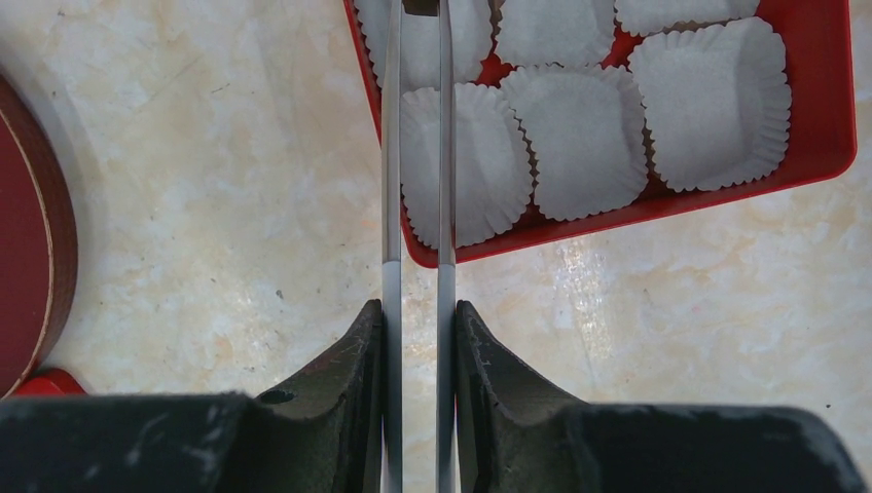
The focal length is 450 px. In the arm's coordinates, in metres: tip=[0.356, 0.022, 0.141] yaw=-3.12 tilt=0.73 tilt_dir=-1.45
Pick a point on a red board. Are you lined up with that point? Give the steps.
Red board: pixel (37, 223)
Where the gripper would land if lowered vertically: (445, 253)
Offset right in the image: about -0.260 m
Offset up in the image: about 0.016 m
Image right, in the arm's axes = (cos(yaw), sin(yaw)) = (cos(-3.12), sin(-3.12)) = (-1.000, -0.022)
Image up, in the arm's axes = (-sin(yaw), cos(yaw)) = (0.022, -1.000)
Move = offset right * image right + offset up * image up = -0.260 * (-1.000, -0.022) + 0.016 * (0.022, -1.000) = (0.260, -0.010) m
Target = tip + move = (0.356, 0.022) + (0.260, -0.010) = (0.616, 0.012) m
Distance to move = sqrt(0.260^2 + (-0.010)^2) = 0.260 m
Lined up (within 0.02 m)? 0.260 >= 0.02, so no
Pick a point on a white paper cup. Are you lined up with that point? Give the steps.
White paper cup: pixel (710, 77)
Where the gripper would land if lowered vertically: (445, 253)
Offset right in the image: about 0.142 m
Offset up in the image: about 0.101 m
Image right, in the arm's axes = (cos(yaw), sin(yaw)) = (cos(-3.12), sin(-3.12)) = (-1.000, -0.022)
Image up, in the arm's axes = (-sin(yaw), cos(yaw)) = (0.022, -1.000)
Move = offset right * image right + offset up * image up = 0.142 * (-1.000, -0.022) + 0.101 * (0.022, -1.000) = (-0.140, -0.104) m
Target = tip + move = (0.356, 0.022) + (-0.140, -0.104) = (0.216, -0.082) m
Distance to move = sqrt((-0.140)^2 + (-0.104)^2) = 0.174 m
Lined up (within 0.02 m)? 0.174 >= 0.02, so no
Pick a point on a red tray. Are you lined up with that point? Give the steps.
Red tray: pixel (809, 21)
Where the gripper would land if lowered vertically: (445, 253)
Offset right in the image: about 0.164 m
Offset up in the image: about 0.115 m
Image right, in the arm's axes = (cos(yaw), sin(yaw)) = (cos(-3.12), sin(-3.12)) = (-1.000, -0.022)
Image up, in the arm's axes = (-sin(yaw), cos(yaw)) = (0.022, -1.000)
Move = offset right * image right + offset up * image up = 0.164 * (-1.000, -0.022) + 0.115 * (0.022, -1.000) = (-0.161, -0.119) m
Target = tip + move = (0.356, 0.022) + (-0.161, -0.119) = (0.195, -0.097) m
Distance to move = sqrt((-0.161)^2 + (-0.119)^2) = 0.200 m
Lined up (within 0.02 m)? 0.200 >= 0.02, so no
